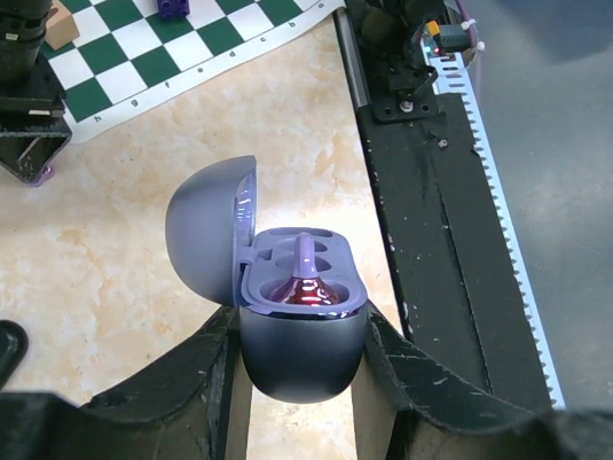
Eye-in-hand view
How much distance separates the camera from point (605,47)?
approximately 22.9 inches
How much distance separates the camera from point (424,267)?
approximately 18.3 inches
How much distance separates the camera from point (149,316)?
approximately 16.4 inches
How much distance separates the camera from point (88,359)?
approximately 15.7 inches
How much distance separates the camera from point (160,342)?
approximately 16.2 inches
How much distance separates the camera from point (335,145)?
approximately 19.5 inches
